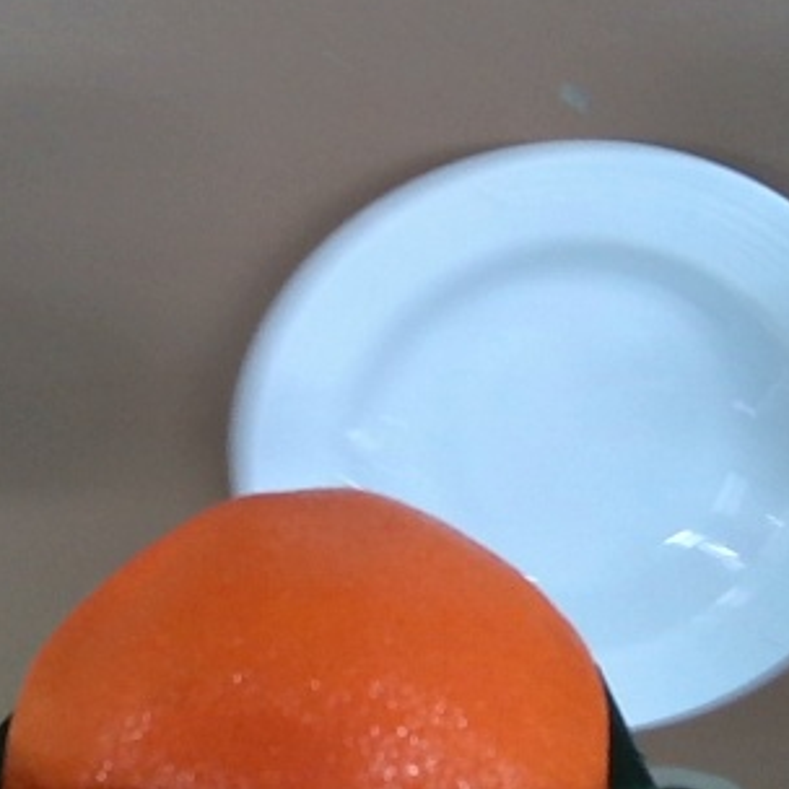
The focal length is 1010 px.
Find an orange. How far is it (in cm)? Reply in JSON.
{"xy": [312, 743], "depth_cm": 10.7}
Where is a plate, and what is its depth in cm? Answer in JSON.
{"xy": [600, 354], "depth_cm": 34.2}
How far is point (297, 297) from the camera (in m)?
0.316
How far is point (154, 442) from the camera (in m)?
0.369
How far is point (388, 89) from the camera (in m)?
0.318
